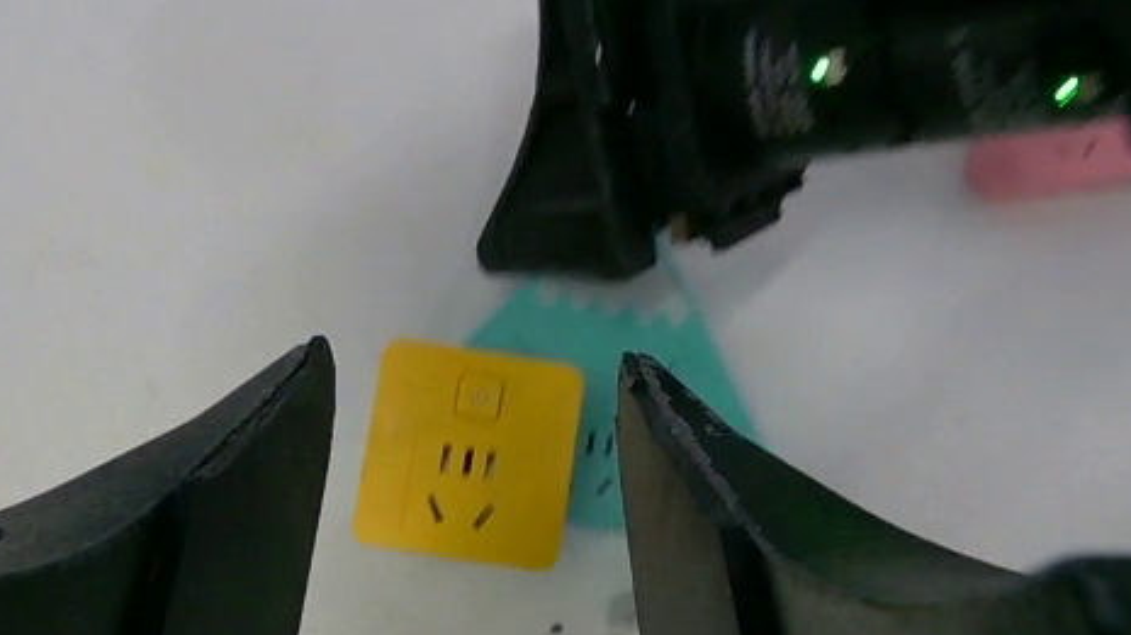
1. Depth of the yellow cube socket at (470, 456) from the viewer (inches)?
10.6 inches
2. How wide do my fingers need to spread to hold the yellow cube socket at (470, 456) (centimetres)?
5.7 centimetres
